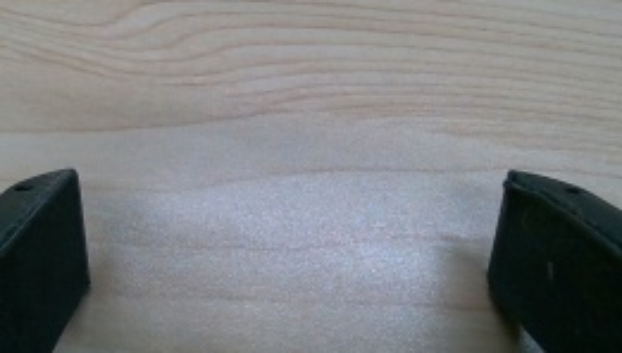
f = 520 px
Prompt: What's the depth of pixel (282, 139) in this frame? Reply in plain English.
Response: The camera is separated from pixel (282, 139) by 117 millimetres.

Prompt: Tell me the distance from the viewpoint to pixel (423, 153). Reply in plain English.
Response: Along the camera's viewing axis, pixel (423, 153) is 120 millimetres out.

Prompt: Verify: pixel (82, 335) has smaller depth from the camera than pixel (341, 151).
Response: Yes.

